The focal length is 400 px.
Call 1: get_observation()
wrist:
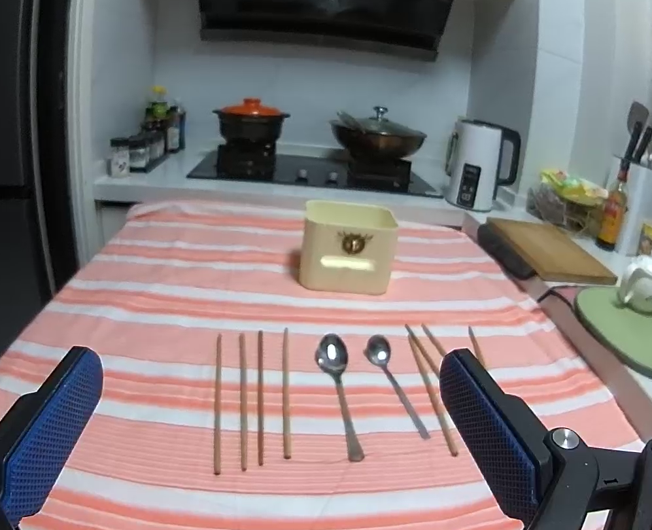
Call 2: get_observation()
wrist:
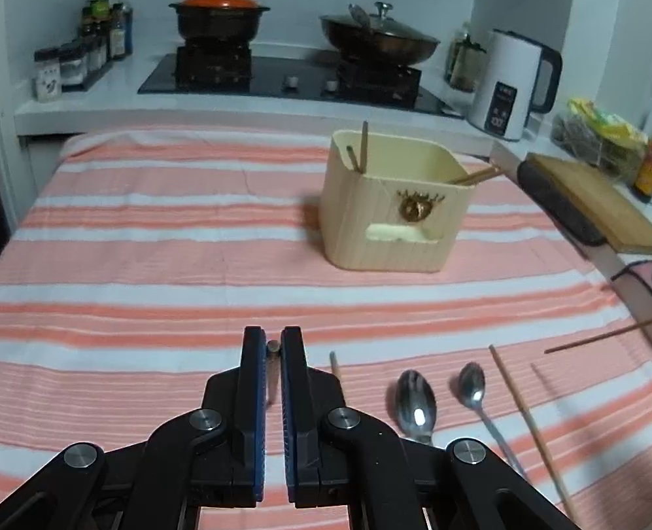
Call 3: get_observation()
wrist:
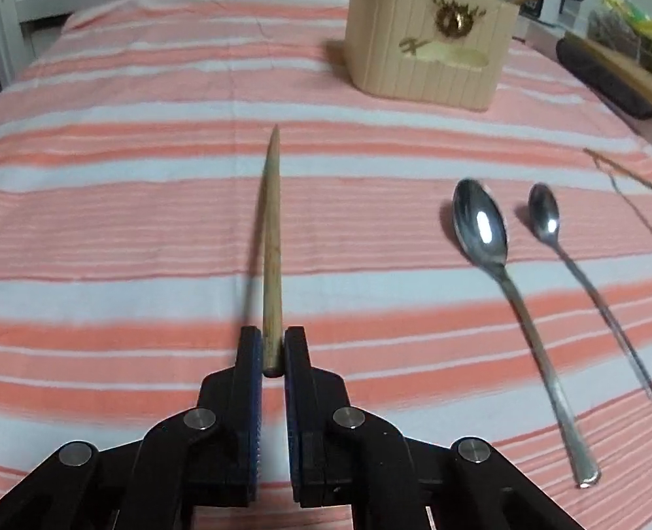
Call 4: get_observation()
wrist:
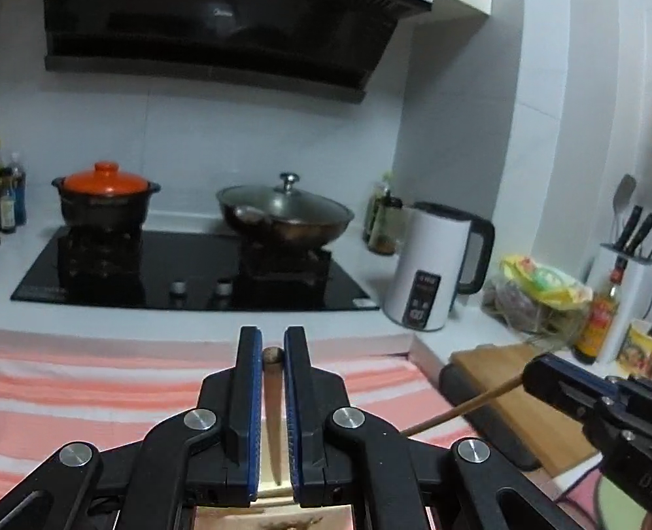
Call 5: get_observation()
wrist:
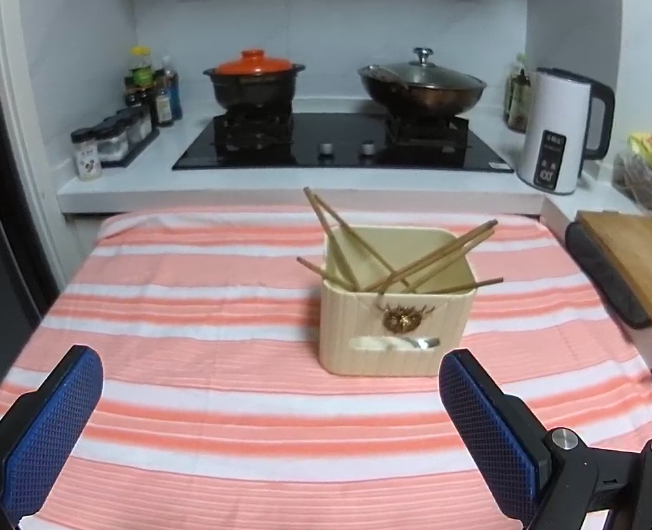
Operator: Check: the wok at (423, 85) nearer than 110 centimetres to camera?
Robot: Yes
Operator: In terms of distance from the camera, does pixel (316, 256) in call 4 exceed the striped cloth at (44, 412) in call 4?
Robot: Yes
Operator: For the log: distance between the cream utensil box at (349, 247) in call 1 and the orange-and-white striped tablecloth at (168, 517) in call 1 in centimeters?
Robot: Around 49.6 centimetres
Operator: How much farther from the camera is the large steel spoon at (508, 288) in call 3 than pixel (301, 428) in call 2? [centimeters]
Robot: 15.3 centimetres
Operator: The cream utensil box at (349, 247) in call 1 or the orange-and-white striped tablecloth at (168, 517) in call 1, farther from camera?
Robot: The cream utensil box
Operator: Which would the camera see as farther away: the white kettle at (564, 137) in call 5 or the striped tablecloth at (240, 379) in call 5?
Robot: The white kettle
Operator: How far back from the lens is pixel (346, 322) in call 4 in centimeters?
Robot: Around 79.9 centimetres
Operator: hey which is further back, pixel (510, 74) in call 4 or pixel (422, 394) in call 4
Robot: Pixel (510, 74) in call 4
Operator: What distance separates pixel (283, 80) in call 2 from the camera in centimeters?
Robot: Around 82.3 centimetres
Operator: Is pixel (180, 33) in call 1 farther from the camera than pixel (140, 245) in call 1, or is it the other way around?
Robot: Pixel (180, 33) in call 1
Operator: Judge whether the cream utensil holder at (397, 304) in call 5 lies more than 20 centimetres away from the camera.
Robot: Yes
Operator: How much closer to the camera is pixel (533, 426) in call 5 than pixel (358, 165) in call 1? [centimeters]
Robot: 119.9 centimetres
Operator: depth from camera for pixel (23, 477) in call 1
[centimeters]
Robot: Around 5.6 centimetres
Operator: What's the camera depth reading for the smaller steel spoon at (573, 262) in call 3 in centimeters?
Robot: Around 25.7 centimetres
